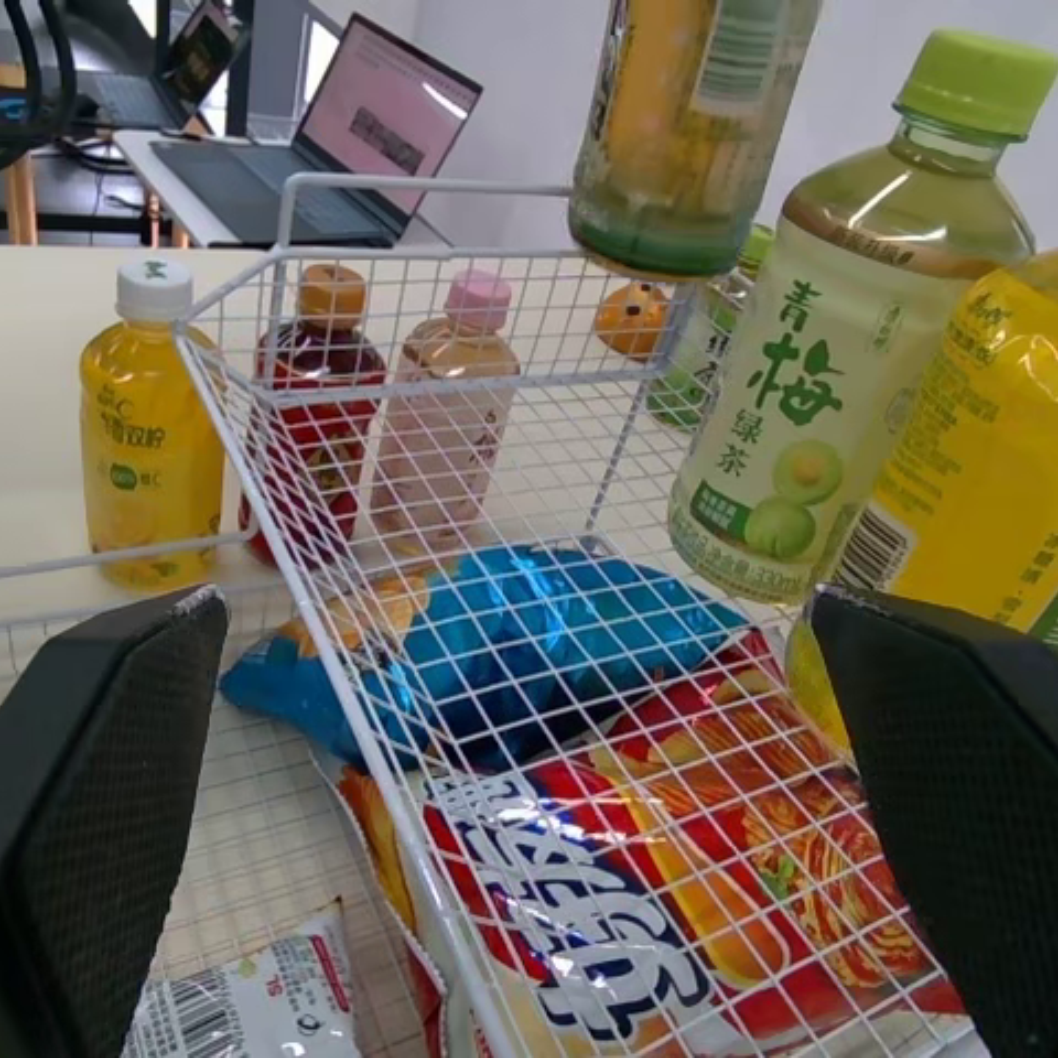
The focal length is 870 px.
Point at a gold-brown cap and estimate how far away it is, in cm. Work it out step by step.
Pixel: (329, 287)
Edge pixels: (298, 296), (364, 296)
Size in the image = 364 - 298 = 66 px
Real size ≈ 2.8 cm
Depth = focal length · real size / size in the image = 870 · 2.8 / 66 = 36.9 cm
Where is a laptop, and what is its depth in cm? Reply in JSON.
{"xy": [389, 111], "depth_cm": 117.9}
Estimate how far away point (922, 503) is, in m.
0.19
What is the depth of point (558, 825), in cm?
26.0
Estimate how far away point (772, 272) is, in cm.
21.4
